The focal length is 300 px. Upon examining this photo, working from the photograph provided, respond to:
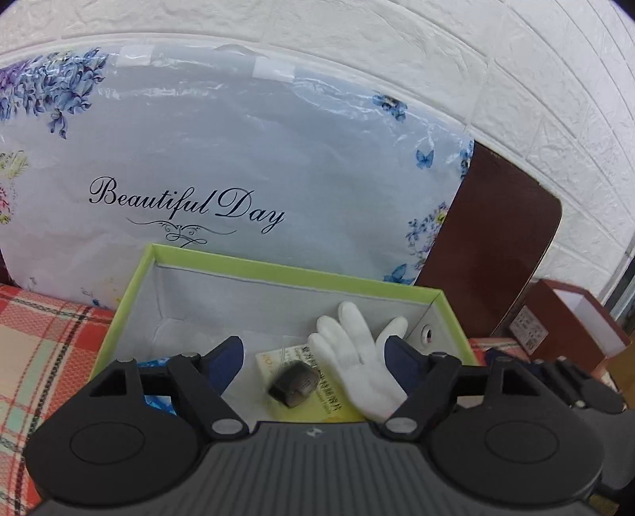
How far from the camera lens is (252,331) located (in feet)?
0.916

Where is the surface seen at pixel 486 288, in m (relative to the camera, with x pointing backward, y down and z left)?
(-0.336, 0.026, -0.226)

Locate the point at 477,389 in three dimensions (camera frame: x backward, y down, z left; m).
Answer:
(-0.083, 0.041, -0.056)

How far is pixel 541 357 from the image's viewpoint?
342mm

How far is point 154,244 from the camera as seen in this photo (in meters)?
0.216

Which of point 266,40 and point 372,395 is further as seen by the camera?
point 372,395

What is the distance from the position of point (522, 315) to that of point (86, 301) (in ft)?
2.011

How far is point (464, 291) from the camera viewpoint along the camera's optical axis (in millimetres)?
331

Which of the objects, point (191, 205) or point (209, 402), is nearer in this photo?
point (209, 402)

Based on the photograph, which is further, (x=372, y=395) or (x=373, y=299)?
(x=373, y=299)

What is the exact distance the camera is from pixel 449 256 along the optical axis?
29.4cm

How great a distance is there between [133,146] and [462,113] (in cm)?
28.5

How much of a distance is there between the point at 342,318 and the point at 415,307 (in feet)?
0.259

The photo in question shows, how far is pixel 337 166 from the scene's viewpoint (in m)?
0.219

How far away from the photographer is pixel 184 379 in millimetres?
80

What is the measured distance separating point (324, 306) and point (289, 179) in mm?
118

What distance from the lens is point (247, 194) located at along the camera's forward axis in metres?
0.220

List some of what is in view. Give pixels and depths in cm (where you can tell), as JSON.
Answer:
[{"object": "plaid cloth", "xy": [40, 337]}, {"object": "white glove", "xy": [357, 349], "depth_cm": 25.9}, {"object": "yellow packet", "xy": [318, 413], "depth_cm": 21.6}, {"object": "blue tissue pack", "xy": [159, 401]}]
